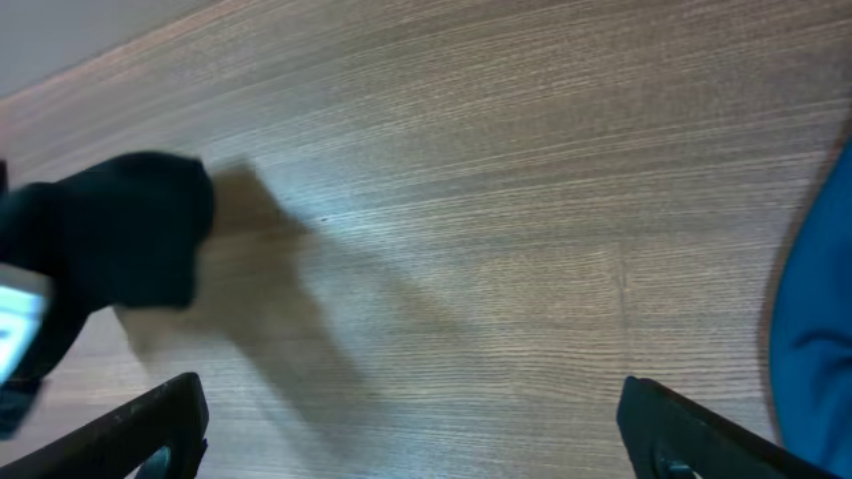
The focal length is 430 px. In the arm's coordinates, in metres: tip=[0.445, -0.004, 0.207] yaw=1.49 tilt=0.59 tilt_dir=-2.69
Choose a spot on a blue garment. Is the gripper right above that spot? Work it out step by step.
Blue garment: at (812, 321)
Where the gripper would land: (524, 310)
Offset right in the picture ≈ 0.156 m
Offset up in the picture ≈ 0.002 m
Picture right, in the arm's axes = (cos(yaw), sin(yaw)) = (cos(1.49), sin(1.49)) = (0.081, 0.997)
Picture up, in the arm's axes = (-sin(yaw), cos(yaw)) = (-0.997, 0.081)
Move = offset right × picture right + offset up × picture up = 0.156 × (0.081, 0.997) + 0.002 × (-0.997, 0.081) = (0.011, 0.156) m
New position = tip + move = (0.445, -0.004) + (0.011, 0.156) = (0.456, 0.152) m
Length of the move = √(0.011² + 0.156²) = 0.156 m
Lined up (within 0.02 m)? 0.156 ≥ 0.02, so no
